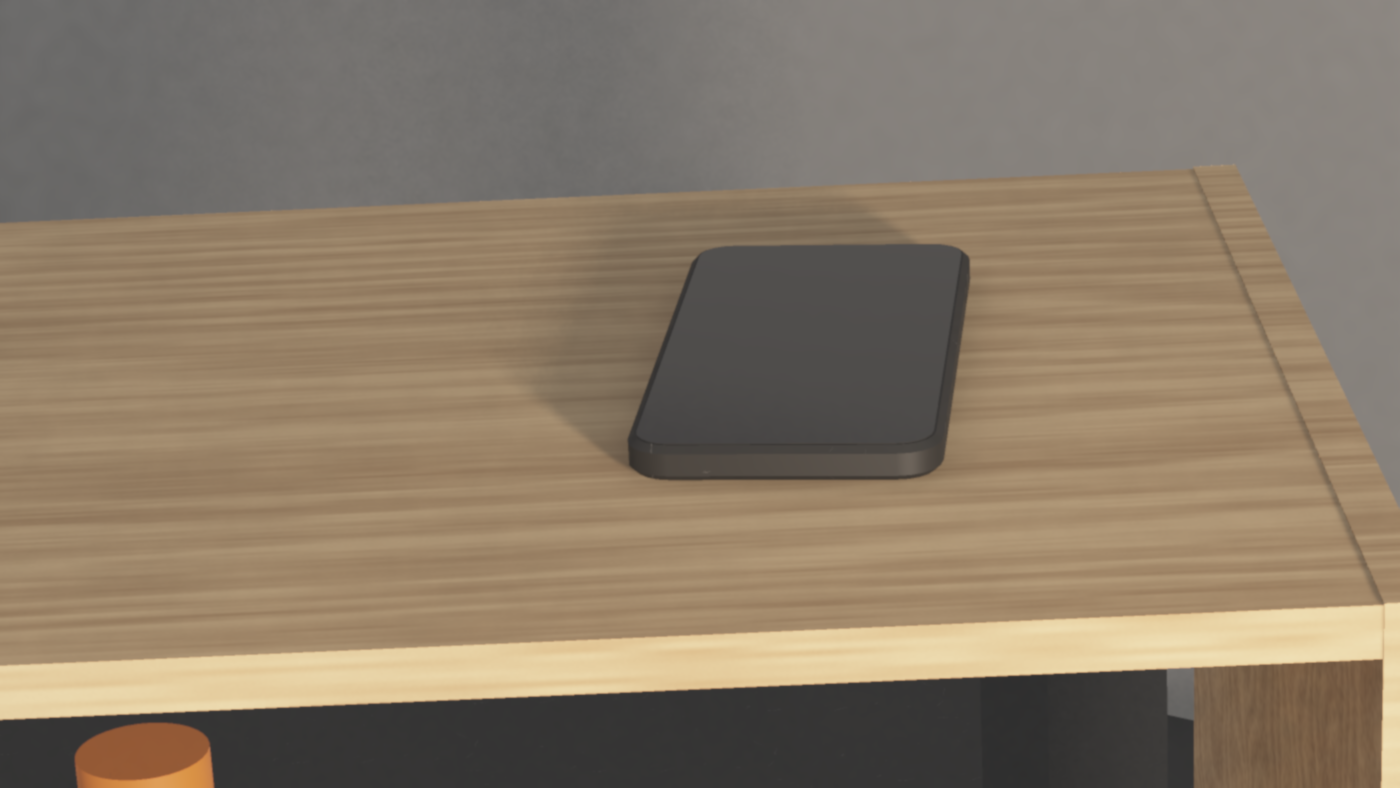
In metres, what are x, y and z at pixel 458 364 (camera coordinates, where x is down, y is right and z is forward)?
(-0.007, -0.056, 0.892)

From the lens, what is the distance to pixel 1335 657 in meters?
0.740

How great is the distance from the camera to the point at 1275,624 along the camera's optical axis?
737 millimetres

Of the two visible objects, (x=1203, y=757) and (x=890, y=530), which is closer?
(x=890, y=530)

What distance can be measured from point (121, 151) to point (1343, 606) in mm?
3720

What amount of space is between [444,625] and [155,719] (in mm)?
3209

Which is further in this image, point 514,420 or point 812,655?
point 514,420

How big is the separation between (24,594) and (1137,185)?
0.352 metres

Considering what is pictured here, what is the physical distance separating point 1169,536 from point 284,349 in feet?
0.786

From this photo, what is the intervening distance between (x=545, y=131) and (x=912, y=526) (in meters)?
3.244

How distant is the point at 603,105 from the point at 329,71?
362 millimetres

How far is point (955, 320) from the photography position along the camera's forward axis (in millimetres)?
882

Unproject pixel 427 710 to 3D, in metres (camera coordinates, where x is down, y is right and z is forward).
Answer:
(0.323, -0.278, 3.893)

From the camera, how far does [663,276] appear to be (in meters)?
0.947

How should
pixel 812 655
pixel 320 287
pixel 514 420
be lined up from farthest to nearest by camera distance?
pixel 320 287, pixel 514 420, pixel 812 655

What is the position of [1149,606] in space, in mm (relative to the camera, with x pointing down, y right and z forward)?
(41, 87, 741)

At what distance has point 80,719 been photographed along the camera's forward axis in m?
3.912

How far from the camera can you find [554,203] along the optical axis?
1010 millimetres

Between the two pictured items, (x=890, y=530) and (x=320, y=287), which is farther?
(x=320, y=287)

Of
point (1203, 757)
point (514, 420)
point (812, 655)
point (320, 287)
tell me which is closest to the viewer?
point (812, 655)

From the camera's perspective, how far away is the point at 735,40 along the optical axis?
151.06 inches

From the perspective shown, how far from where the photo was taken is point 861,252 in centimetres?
93.1

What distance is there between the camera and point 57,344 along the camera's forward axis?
0.920m
